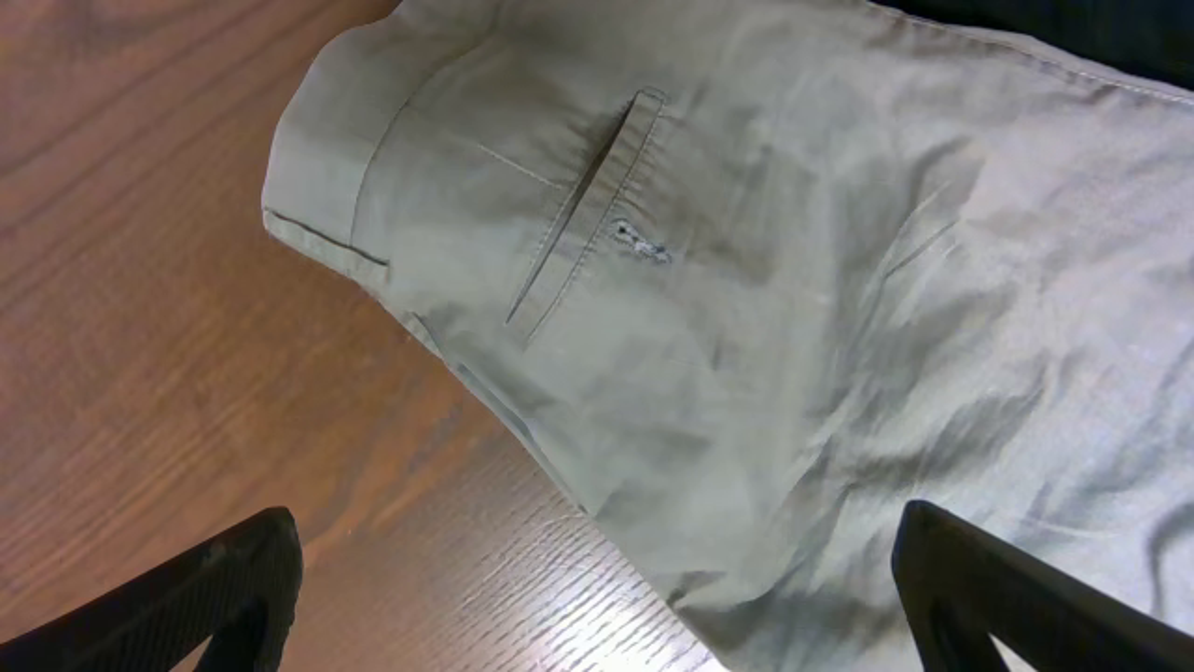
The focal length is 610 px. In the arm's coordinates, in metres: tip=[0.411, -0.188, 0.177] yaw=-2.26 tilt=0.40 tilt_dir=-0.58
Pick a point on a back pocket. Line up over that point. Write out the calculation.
Back pocket: at (588, 208)
Where the gripper would land: (609, 409)
Error right in the picture ~ -0.008 m
Error up in the picture ~ 0.075 m
Picture right, in the arm's axes = (cos(yaw), sin(yaw)) = (cos(-2.26), sin(-2.26)) = (-0.636, -0.772)
Picture up, in the arm's axes = (-sin(yaw), cos(yaw)) = (0.772, -0.636)
Move = error right * picture right + error up * picture up = -0.008 * (-0.636, -0.772) + 0.075 * (0.772, -0.636) = (0.063, -0.042) m
Target = tip + move = (0.411, -0.188) + (0.063, -0.042) = (0.474, -0.230) m
Distance to move = sqrt(0.063**2 + (-0.042)**2) = 0.076 m
Lined up before moving (within 0.02 m)? 0.076 >= 0.02, so no
